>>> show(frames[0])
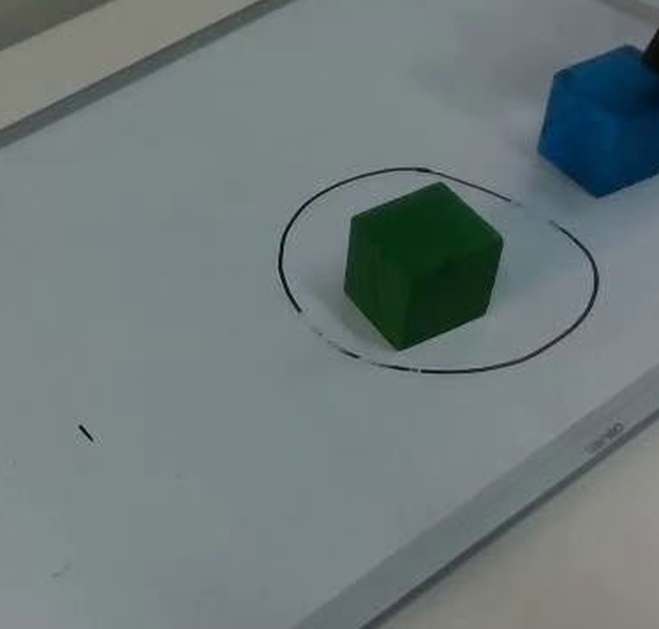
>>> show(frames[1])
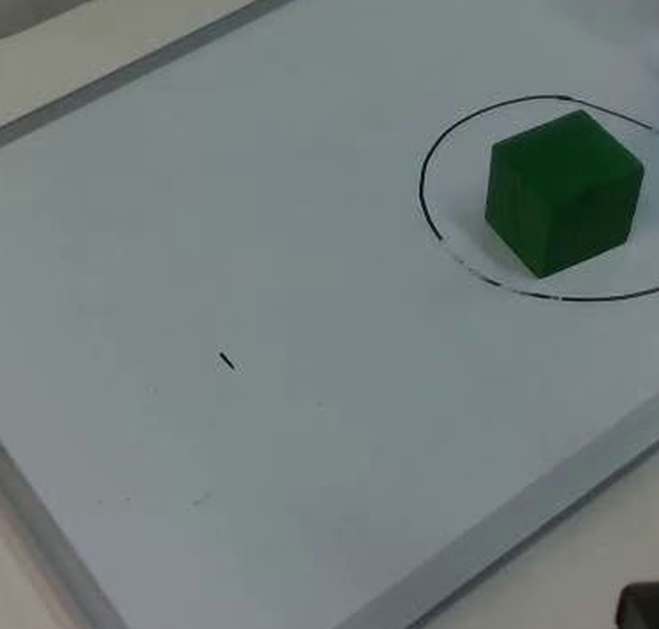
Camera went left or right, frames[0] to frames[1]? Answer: left
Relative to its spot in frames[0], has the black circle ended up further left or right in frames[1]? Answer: right
